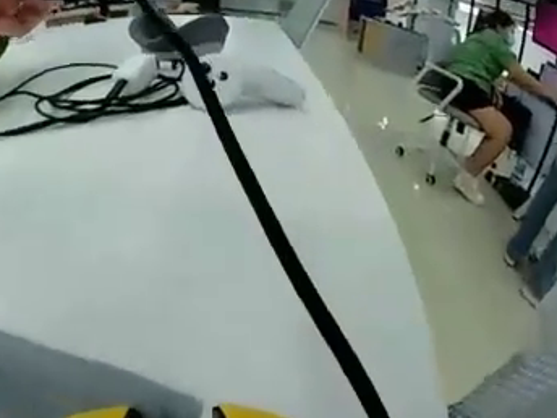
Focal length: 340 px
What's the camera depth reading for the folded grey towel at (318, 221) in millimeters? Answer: The camera can't see the folded grey towel from here.
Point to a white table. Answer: (86, 230)
